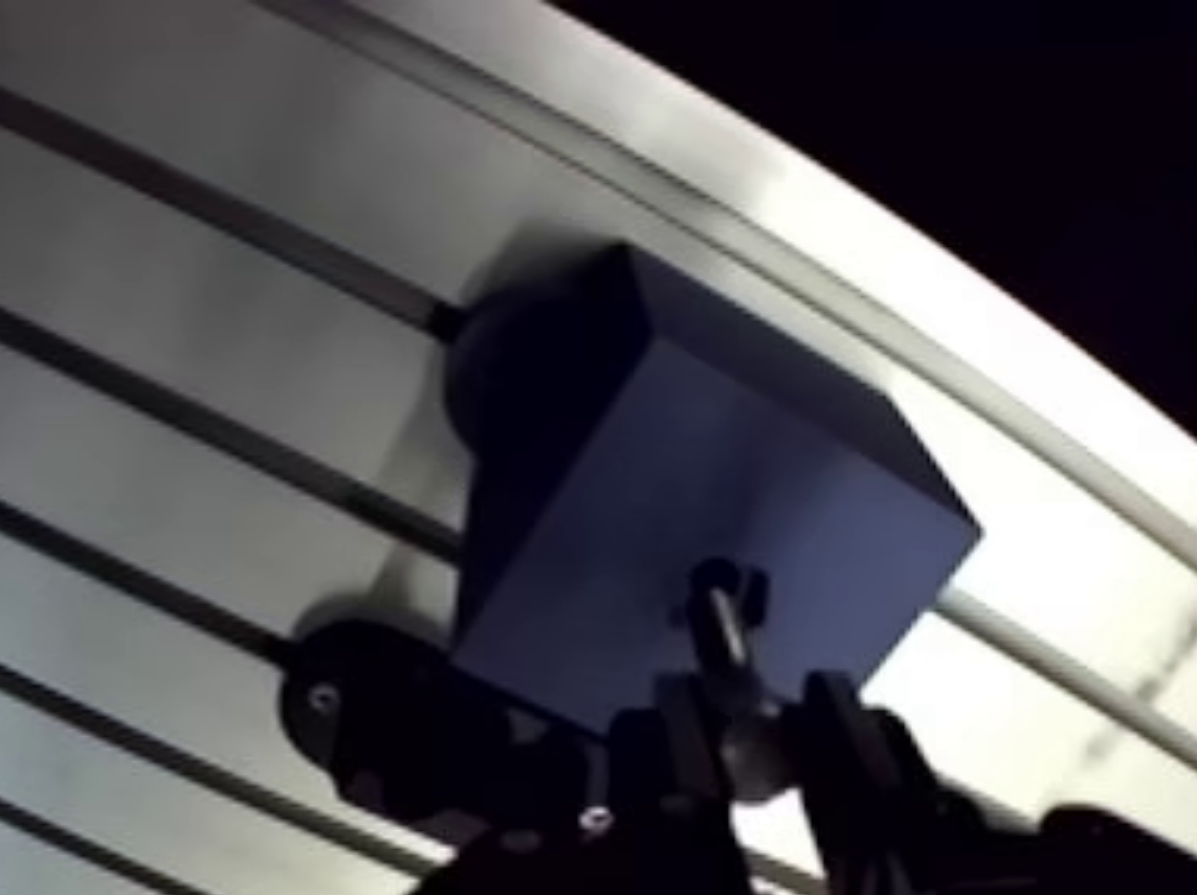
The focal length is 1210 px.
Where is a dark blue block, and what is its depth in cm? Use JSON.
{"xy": [683, 447], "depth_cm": 20.7}
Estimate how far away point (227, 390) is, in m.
0.28
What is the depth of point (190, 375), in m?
0.27
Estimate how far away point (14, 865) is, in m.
0.35
